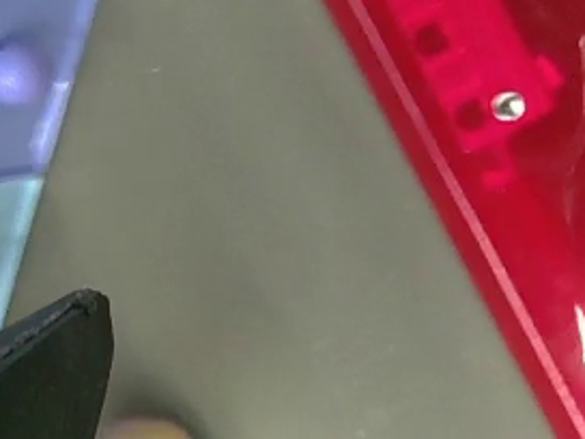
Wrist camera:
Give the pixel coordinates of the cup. I don't see the cup anywhere in the frame.
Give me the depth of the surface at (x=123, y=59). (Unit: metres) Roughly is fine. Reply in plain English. That's 0.28 metres.
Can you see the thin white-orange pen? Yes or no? No
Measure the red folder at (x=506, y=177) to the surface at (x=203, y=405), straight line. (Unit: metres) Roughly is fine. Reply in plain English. Around 0.13 metres.
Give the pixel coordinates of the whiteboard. I can't spot any whiteboard.
